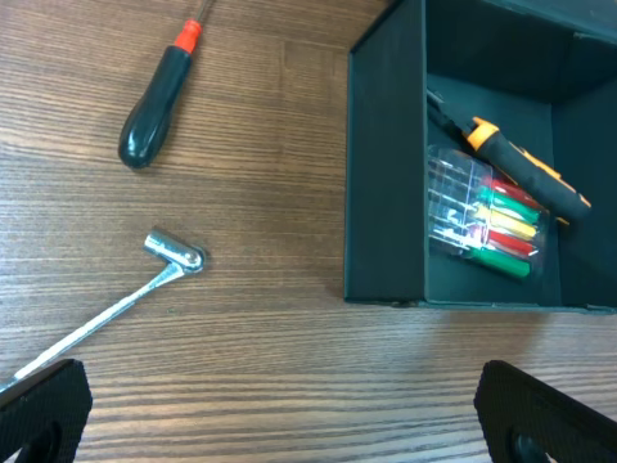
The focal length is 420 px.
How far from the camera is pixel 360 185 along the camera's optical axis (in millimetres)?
274

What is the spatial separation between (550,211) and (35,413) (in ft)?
1.12

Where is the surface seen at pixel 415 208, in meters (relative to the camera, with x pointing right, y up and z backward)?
(0.055, 0.012, -0.219)

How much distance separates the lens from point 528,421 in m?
0.08

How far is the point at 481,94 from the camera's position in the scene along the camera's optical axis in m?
0.34

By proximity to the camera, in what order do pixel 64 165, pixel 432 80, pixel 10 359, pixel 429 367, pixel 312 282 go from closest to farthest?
pixel 10 359
pixel 64 165
pixel 312 282
pixel 429 367
pixel 432 80

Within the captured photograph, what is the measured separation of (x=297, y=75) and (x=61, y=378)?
0.25 m

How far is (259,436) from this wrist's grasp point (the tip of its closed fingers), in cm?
17.2

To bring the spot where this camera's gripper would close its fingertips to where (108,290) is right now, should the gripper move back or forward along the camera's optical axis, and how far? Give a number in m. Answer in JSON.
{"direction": "forward", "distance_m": 0.127}

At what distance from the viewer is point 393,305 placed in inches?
9.34

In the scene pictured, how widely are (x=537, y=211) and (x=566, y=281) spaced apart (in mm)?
68

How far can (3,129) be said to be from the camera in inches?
8.36

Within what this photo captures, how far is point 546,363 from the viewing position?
0.33 meters

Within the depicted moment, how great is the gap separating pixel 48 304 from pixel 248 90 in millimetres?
172

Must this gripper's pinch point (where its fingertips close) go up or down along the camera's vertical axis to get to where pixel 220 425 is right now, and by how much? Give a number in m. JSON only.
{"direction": "down", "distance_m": 0.076}

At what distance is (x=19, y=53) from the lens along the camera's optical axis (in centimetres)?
22.0

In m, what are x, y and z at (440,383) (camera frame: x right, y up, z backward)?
(0.091, -0.106, -0.294)

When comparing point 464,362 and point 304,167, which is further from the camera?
point 464,362

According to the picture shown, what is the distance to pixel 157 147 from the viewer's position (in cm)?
23.0

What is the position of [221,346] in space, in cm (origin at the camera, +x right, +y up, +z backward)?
(-5.1, -6.7, -24.1)

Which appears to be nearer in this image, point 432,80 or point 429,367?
point 429,367

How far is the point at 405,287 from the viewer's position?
222 mm

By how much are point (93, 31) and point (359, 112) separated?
17.1cm

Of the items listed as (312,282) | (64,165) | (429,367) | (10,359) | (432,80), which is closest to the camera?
(10,359)

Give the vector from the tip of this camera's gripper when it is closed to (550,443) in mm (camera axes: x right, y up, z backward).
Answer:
(48, -2, 22)

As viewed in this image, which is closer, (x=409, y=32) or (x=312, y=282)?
(x=409, y=32)

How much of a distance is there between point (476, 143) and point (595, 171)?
0.11 metres
